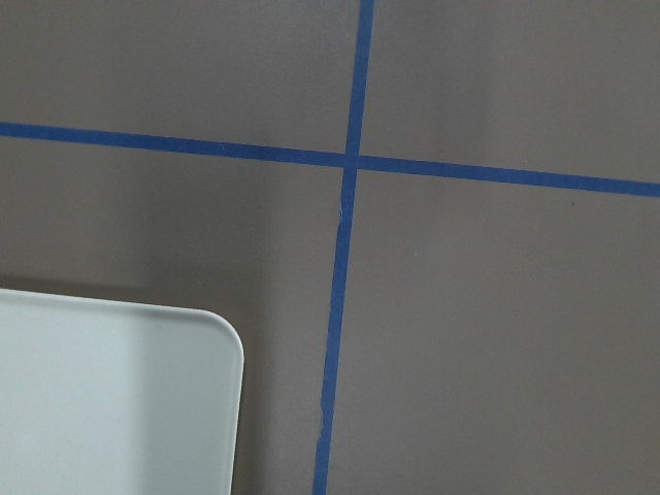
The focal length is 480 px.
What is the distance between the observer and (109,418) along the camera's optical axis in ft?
1.143

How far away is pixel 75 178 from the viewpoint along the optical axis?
0.344 metres

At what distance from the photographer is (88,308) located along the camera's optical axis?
0.344m

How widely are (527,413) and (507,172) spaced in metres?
0.180

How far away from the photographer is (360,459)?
1.168 ft

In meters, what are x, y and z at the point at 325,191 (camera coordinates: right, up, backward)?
(-0.004, 0.040, -0.347)

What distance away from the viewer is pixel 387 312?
35.1cm

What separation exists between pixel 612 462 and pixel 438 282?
0.629ft

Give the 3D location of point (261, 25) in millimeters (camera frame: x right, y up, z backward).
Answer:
(-49, 158, -341)

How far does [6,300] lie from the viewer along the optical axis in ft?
1.128

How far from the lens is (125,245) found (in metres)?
0.347

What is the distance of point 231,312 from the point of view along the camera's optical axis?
0.350 m

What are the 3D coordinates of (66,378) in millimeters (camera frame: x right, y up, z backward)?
(-193, -97, -347)

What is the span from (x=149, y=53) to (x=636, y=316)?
0.406 m

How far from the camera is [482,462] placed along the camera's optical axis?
14.06 inches

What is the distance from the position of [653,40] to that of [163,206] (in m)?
0.376

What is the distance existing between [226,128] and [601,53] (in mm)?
278

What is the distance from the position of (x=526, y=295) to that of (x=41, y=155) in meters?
0.368
